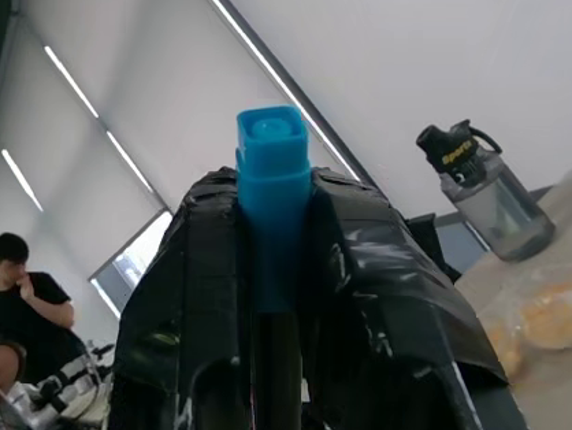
(1) What's the end-to-end length of the blue cap at x=271, y=151?
Options: 6.9 cm | 3.2 cm
Solution: 3.2 cm
